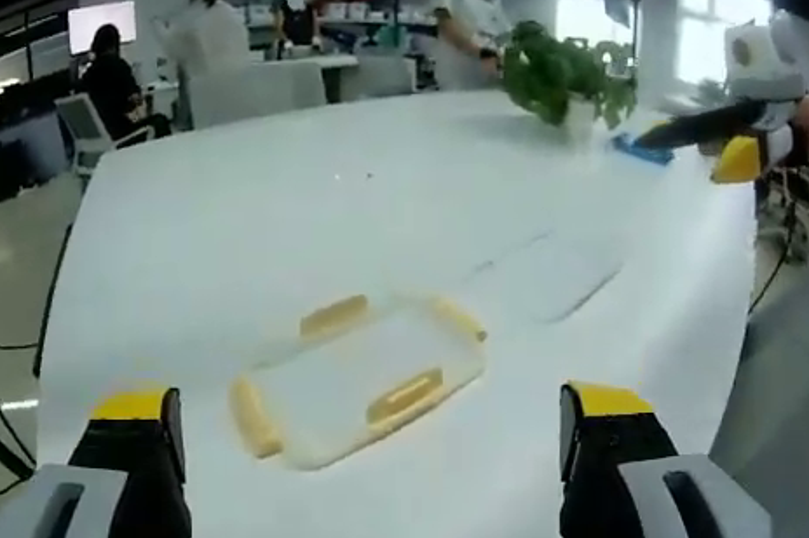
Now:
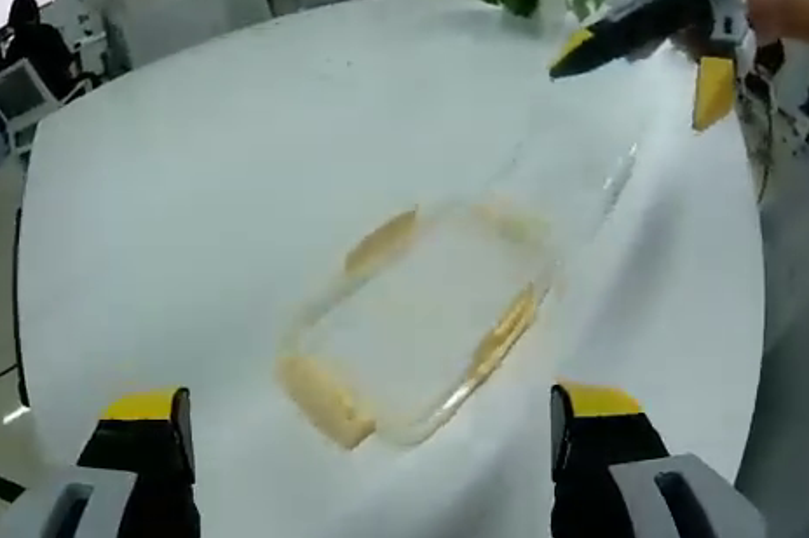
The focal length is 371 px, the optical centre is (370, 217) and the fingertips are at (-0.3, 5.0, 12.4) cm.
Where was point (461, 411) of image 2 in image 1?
[354, 455]
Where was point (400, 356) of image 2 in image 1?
[321, 403]
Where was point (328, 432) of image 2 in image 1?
[249, 443]
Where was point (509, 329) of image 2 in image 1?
[408, 402]
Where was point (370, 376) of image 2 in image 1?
[291, 413]
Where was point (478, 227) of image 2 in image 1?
[431, 318]
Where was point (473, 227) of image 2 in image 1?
[426, 317]
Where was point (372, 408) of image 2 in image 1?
[284, 435]
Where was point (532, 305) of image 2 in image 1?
[440, 388]
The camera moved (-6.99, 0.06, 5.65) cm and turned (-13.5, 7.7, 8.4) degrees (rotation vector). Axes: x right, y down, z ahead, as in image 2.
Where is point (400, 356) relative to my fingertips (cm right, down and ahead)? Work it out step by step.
Match in image 1: (321, 403)
Lens distortion: large, but it has little effect on this depth
Without the rotation = (321, 403) rotated by (13.5, -7.7, -8.4) degrees = (296, 315)
Parallax in x = 296 − 400 = -104 px
Pixels from centre = 296 − 370 = -74 px
Depth = (focal length × move right − pixels from centre × move ahead) / parallax = (371 × (-6.99) − (-74) × 5.65) / (-104) = (-2593.29 − (-418.1)) / (-104) = -2175.19 / (-104) = 20.9 cm
Right of the camera ≈ 1.8 cm
Down from the camera ≈ 8.2 cm
Offset = (right, down, depth) − fingertips = (1.8, 8.2, 20.9) − (-0.3, 5.0, 12.4) = (2.1, 3.2, 8.5) cm
Between the fingers? no
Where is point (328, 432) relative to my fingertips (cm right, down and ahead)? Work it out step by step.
Match in image 1: (249, 443)
Lens distortion: too large to triangulate
Depth ≈ 17.1 cm
Right of the camera ≈ -2.2 cm
Down from the camera ≈ 11.3 cm
Offset = (right, down, depth) − fingertips = (-2.2, 11.3, 17.1) − (-0.3, 5.0, 12.4) = (-1.9, 6.3, 4.7) cm
Between the fingers? no
